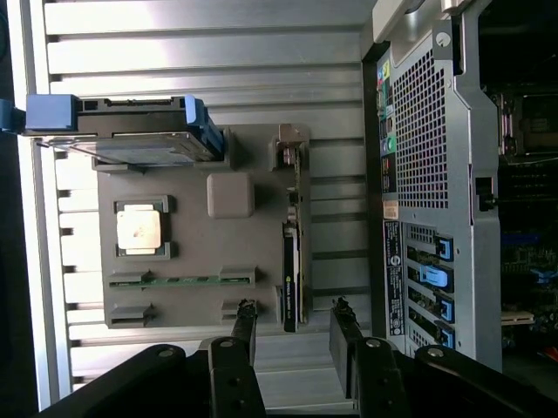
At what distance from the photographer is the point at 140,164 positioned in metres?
0.324

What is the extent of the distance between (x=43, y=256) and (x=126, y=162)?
0.492 ft

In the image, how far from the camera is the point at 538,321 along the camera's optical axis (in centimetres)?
35.2

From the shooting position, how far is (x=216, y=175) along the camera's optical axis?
0.709 ft

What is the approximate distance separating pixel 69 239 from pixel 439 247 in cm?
35.3

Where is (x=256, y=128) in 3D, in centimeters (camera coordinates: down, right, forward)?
(-8.7, -2.2, 35.4)

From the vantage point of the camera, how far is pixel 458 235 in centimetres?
21.3

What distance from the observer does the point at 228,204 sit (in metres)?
0.216

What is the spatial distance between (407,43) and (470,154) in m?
0.129

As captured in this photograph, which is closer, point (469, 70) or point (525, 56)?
point (469, 70)

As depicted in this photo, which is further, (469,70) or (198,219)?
(198,219)

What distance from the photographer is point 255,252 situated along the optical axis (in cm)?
35.9

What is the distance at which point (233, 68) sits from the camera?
35.7 cm

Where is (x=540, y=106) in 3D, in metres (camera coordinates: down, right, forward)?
(-0.109, 0.268, 0.346)

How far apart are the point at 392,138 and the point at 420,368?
255 mm

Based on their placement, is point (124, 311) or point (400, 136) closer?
point (400, 136)

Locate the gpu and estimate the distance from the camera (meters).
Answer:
(292, 261), 0.284 meters

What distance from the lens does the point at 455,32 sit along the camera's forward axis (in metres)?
0.211
